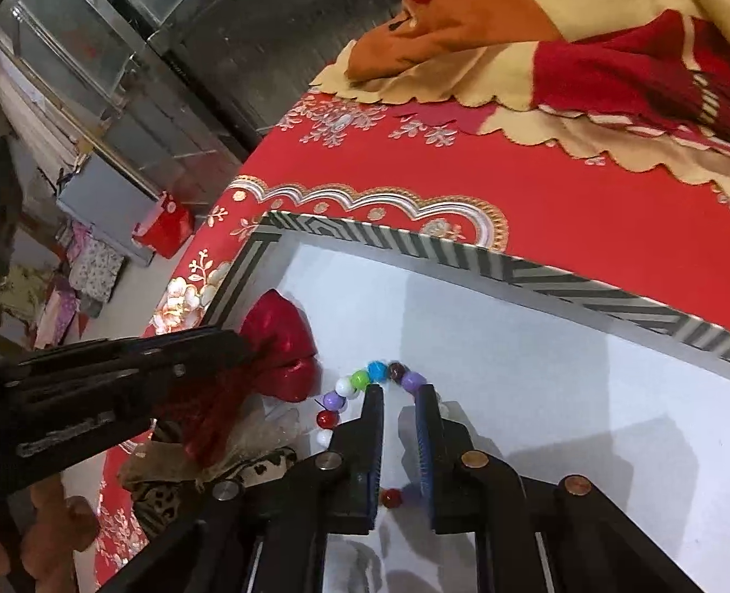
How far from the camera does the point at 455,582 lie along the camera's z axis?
0.316 ft

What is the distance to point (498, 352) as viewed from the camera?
134mm

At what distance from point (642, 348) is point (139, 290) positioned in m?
2.879

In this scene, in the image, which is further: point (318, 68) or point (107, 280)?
point (107, 280)

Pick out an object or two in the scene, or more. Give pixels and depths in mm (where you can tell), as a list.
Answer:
- red shiny pouch (282, 350): 169 mm
- multicoloured bead bracelet (374, 374)
- white box (579, 290): 103 mm

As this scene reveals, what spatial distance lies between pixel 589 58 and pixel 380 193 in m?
0.187

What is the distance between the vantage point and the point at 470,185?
18.6 cm

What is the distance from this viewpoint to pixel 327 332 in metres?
0.179

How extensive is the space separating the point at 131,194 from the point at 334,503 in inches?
110.77

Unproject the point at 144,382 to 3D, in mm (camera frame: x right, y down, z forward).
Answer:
(-69, 25, 84)

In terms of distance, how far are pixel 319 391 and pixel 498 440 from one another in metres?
0.091

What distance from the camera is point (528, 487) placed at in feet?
0.208

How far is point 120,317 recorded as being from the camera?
2.253 metres

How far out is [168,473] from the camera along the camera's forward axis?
0.139m

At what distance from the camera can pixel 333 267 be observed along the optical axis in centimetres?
19.8

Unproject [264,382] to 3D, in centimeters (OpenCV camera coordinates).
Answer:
(-5.1, 4.3, 16.0)

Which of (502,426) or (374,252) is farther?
(374,252)

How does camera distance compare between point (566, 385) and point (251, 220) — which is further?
point (251, 220)
